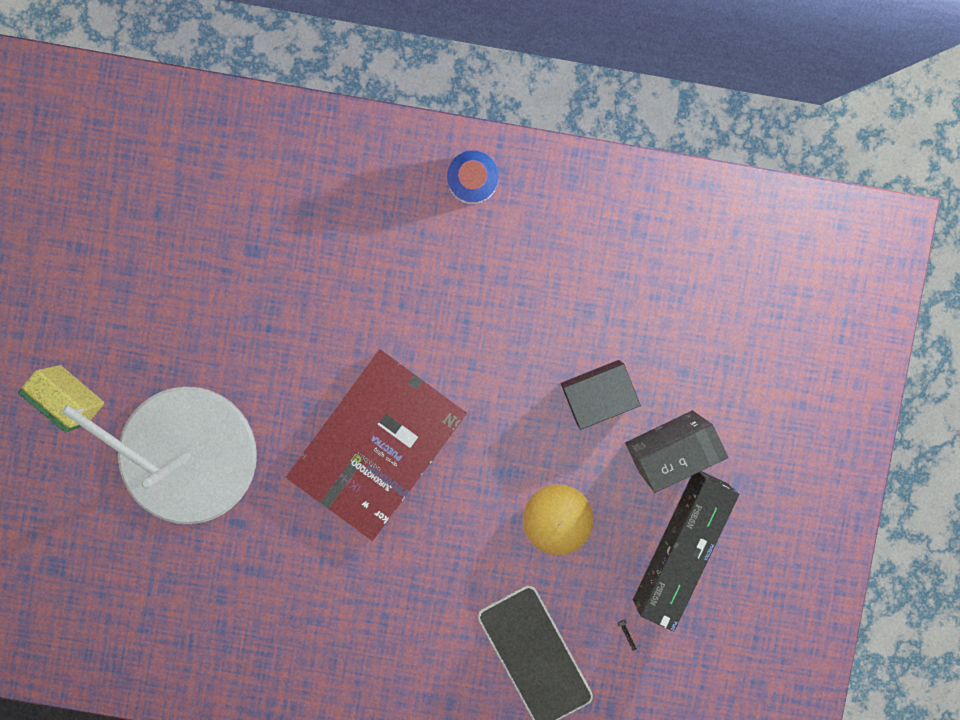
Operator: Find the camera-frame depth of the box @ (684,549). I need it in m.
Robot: 1.92
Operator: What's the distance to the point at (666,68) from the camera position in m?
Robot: 2.77
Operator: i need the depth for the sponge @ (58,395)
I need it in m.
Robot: 1.82
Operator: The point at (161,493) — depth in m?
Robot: 2.00
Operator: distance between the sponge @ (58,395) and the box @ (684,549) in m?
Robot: 0.68
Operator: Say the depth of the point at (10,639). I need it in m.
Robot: 2.02
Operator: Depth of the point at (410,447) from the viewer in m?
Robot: 1.98
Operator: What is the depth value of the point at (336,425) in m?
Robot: 1.98
